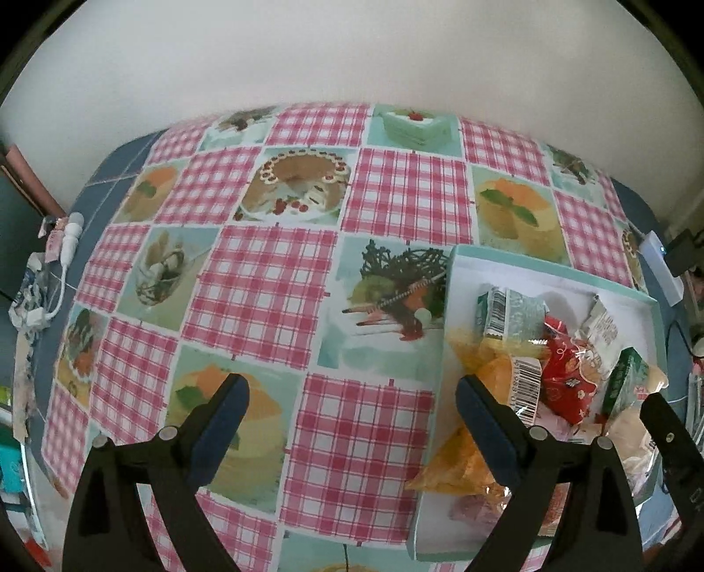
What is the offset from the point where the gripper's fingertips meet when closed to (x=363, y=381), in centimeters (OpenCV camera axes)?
(0.9, 2.1, 5.2)

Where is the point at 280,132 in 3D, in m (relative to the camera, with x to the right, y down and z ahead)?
(-0.089, -0.215, 0.287)

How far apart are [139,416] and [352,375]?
201 millimetres

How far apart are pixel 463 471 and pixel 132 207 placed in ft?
1.543

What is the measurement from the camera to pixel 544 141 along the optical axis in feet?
0.935

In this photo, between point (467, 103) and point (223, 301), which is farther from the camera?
point (467, 103)

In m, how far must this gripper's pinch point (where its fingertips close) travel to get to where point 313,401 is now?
0.065

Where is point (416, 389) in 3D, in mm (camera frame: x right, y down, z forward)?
(46, 61, 178)

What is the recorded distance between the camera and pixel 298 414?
0.576 feet

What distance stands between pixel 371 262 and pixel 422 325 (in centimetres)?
6.6

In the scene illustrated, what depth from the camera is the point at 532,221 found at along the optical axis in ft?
0.748

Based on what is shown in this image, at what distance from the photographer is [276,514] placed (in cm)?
14.5

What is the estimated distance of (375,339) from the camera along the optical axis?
19.4cm

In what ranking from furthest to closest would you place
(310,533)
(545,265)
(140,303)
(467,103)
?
(467,103) > (140,303) > (545,265) > (310,533)

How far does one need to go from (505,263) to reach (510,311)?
0.047 metres

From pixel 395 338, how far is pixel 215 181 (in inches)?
10.74

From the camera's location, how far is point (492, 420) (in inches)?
2.89

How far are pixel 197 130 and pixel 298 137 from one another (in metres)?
0.194

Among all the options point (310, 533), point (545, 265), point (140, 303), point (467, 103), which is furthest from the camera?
point (467, 103)

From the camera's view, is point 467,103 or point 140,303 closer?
point 140,303

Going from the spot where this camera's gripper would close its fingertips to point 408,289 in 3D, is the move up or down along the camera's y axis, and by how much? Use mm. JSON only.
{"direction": "up", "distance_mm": 44}

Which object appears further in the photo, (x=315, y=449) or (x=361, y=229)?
(x=361, y=229)

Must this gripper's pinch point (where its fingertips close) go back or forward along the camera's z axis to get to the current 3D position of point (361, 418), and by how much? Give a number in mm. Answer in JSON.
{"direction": "forward", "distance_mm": 42}

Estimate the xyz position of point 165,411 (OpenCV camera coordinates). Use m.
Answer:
(-0.157, 0.092, 0.176)

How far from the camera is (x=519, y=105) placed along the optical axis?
9.99 inches

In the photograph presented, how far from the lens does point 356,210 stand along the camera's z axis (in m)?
0.240

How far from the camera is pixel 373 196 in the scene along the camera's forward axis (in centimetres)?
24.6
